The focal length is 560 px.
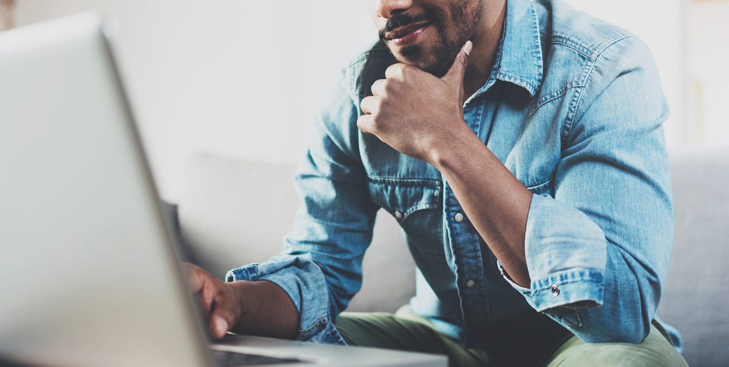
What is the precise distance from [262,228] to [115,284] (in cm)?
112

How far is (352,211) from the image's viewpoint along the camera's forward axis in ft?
3.44

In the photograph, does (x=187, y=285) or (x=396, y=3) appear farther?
(x=396, y=3)

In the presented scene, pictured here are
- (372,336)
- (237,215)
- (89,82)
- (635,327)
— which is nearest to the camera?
(89,82)

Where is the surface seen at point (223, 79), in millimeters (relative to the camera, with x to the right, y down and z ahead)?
(-595, -439, 2361)

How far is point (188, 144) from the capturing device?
93.9 inches

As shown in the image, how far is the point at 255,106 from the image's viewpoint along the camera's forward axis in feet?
7.75

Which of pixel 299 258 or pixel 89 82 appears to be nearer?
pixel 89 82

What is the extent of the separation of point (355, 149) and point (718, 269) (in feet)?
2.77

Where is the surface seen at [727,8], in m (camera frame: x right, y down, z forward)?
(3.51, -1.69, 5.41)

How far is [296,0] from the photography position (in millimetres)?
2309

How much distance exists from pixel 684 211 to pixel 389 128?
31.8 inches

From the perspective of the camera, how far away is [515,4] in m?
0.97

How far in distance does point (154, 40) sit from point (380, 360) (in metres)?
2.25

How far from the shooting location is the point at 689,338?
1220 millimetres

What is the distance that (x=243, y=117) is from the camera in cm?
237

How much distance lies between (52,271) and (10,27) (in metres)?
2.48

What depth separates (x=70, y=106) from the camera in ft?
1.12

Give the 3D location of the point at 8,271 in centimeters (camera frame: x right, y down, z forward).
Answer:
(-27, 7, 42)

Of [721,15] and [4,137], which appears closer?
[4,137]

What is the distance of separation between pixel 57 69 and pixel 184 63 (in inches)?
84.3

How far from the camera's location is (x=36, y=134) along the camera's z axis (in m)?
0.37

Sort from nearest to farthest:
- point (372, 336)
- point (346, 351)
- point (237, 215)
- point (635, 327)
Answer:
point (346, 351) < point (635, 327) < point (372, 336) < point (237, 215)
